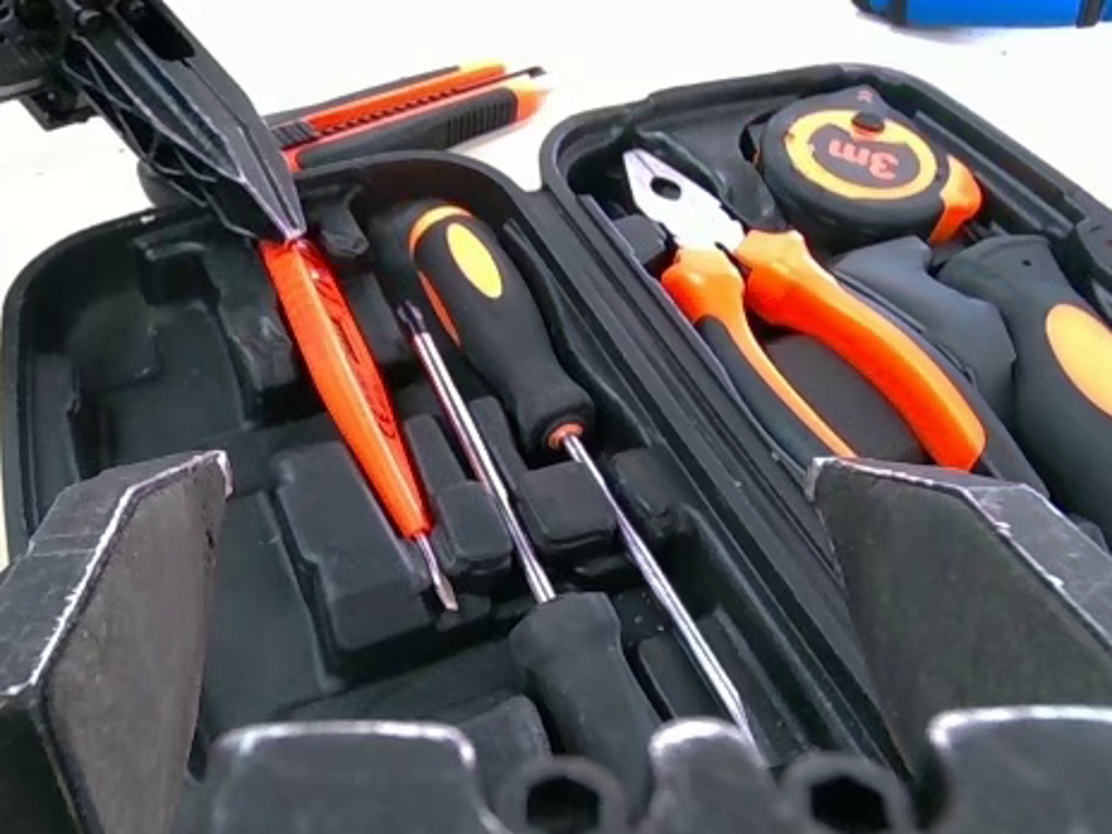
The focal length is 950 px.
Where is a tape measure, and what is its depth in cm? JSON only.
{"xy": [856, 178], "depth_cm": 21.5}
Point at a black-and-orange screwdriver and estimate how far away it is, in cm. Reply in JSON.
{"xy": [334, 351], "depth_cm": 17.9}
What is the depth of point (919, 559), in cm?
8.1
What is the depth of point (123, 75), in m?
0.197
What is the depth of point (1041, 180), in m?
0.214
